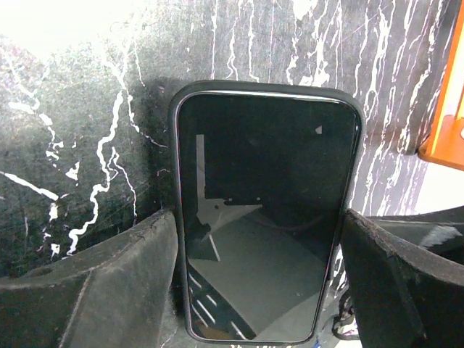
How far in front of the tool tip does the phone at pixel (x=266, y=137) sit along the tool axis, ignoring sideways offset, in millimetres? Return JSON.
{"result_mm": 5}
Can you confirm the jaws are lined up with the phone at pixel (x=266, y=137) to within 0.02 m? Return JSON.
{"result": false}
